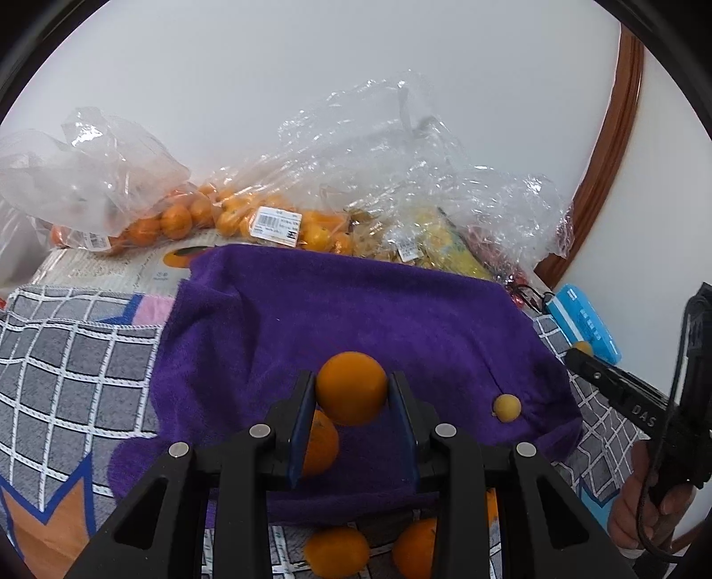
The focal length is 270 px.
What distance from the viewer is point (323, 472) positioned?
14.1 centimetres

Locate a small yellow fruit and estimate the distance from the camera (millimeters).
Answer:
(506,407), 195 millimeters

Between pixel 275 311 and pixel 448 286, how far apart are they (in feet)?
0.624

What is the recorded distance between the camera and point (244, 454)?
63mm

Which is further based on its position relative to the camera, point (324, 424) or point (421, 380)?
point (421, 380)

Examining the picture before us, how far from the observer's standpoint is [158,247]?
242 mm

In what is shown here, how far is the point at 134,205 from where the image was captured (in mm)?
159

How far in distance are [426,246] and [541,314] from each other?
0.222 meters

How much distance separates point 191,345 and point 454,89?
446 mm

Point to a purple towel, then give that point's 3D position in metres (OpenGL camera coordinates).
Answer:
[356,311], at (0.005, -0.002, -0.254)

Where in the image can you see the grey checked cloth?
(66, 364)

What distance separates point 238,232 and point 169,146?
17.3 cm

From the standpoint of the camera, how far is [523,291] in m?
0.374

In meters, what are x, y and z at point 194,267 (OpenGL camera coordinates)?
(-0.139, 0.038, -0.212)

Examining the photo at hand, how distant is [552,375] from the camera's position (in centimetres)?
22.3

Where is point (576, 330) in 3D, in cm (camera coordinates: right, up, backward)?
(34.8, -3.2, -31.4)

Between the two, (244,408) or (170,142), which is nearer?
(244,408)

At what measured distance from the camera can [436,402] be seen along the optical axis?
203 millimetres

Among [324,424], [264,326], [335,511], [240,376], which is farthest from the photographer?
[264,326]

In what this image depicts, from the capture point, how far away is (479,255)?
1.140ft
